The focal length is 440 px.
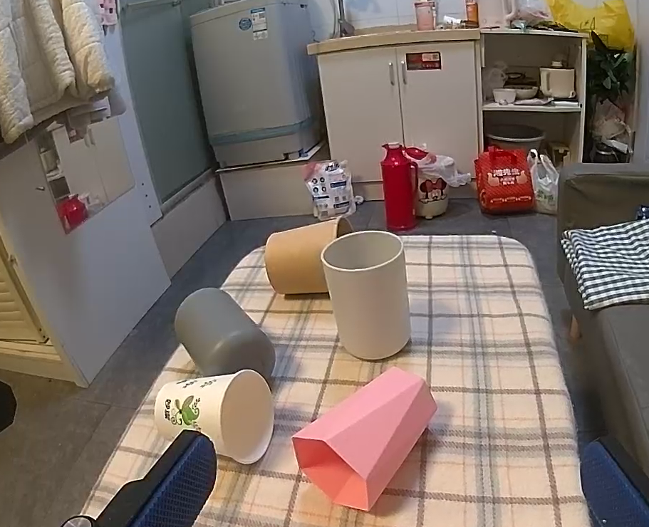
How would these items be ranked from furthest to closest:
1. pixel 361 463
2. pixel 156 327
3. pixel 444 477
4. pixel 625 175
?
pixel 156 327 → pixel 625 175 → pixel 444 477 → pixel 361 463

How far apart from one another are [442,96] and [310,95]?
633 mm

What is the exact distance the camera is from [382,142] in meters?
1.968

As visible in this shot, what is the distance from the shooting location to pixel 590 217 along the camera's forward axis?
3.105 feet

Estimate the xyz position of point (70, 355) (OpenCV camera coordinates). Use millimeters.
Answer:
(-830, 265, 1222)

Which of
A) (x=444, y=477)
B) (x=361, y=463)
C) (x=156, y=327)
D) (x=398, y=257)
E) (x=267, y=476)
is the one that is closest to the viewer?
(x=361, y=463)

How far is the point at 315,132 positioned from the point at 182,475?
212.8cm

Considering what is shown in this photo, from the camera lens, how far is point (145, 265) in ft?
5.304

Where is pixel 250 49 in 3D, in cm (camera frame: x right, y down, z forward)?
(-36.1, -95.4, 179.0)

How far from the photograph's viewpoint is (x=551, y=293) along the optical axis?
1253 mm

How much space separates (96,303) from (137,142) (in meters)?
0.645

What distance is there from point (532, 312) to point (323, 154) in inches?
71.33

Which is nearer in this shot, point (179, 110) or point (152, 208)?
point (152, 208)

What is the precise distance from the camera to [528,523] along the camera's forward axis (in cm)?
22.7

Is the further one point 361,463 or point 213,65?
point 213,65

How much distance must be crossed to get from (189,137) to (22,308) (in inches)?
42.67

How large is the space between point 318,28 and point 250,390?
2236 mm

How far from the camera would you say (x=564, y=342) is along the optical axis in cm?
105.4

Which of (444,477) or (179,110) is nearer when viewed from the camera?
(444,477)

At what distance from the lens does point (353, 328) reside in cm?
38.7

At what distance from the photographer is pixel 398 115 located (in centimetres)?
188.2

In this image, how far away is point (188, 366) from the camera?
442 mm

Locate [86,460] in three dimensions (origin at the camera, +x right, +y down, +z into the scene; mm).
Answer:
(-675, 502, 988)
